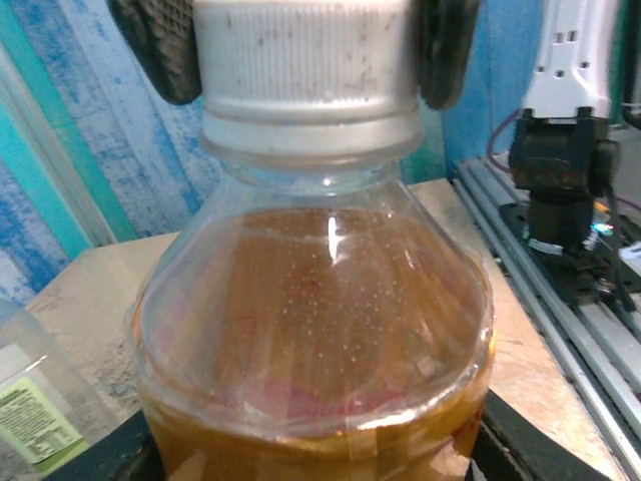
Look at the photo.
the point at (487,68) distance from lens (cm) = 63.0
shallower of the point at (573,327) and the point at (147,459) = point at (147,459)
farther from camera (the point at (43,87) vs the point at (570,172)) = point at (43,87)
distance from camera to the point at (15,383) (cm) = 26.9
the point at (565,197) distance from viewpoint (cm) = 37.5
